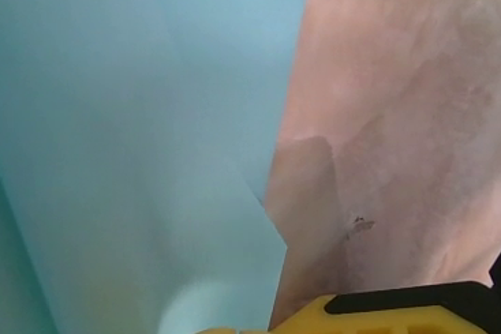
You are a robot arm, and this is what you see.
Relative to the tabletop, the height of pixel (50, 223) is zero inches.
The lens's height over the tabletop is three inches.
